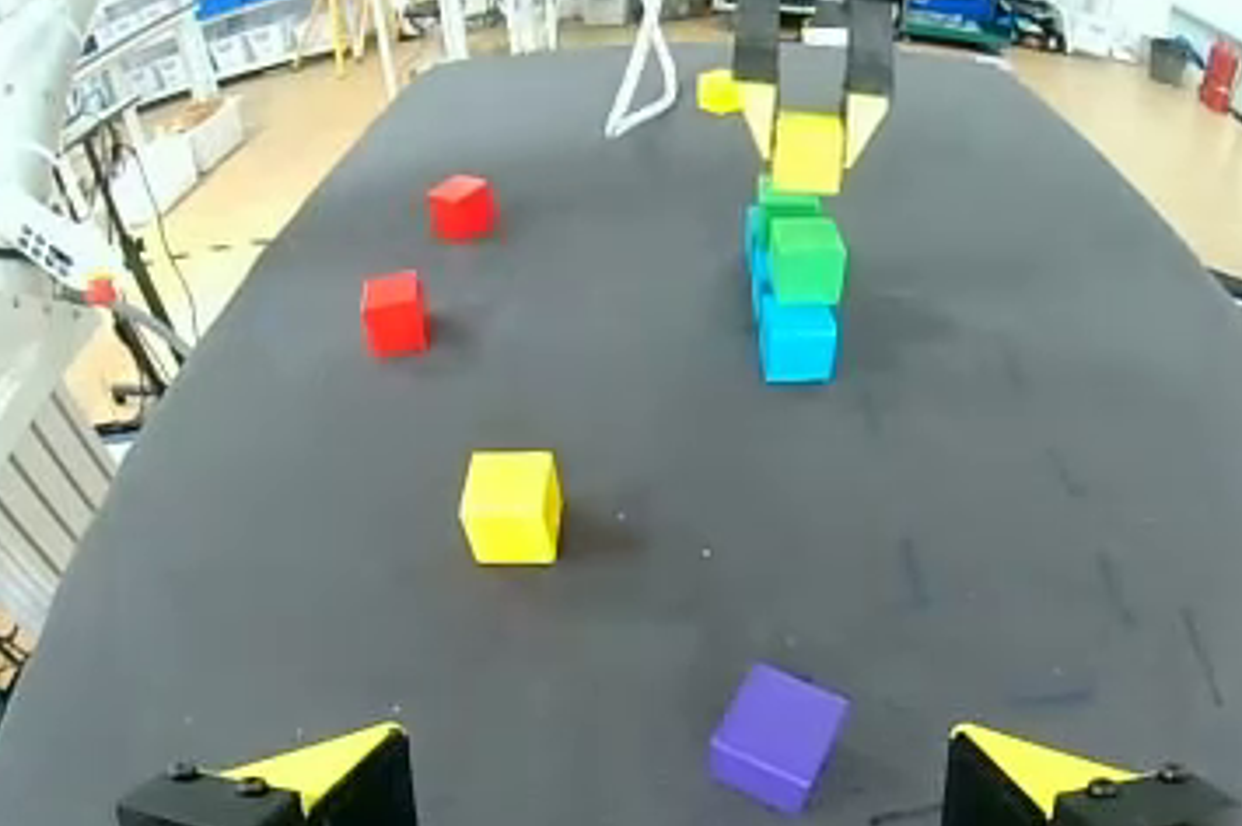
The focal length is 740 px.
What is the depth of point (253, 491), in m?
0.29
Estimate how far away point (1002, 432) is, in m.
0.31
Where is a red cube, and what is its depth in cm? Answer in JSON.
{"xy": [460, 204], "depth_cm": 41.7}
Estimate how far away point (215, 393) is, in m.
0.34
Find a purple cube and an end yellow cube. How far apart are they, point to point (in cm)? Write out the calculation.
Purple cube: pixel (778, 729), depth ~ 19.3 cm
End yellow cube: pixel (516, 502), depth ~ 24.9 cm
Difference across the image ~ 10.4 cm
Depth difference = 24.9 - 19.3 = 5.6 cm
Total distance = sqrt(difference across the image**2 + depth difference**2) = sqrt(10.4**2 + 5.6**2) = 11.8 cm
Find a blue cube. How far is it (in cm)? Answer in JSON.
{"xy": [795, 330], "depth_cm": 31.9}
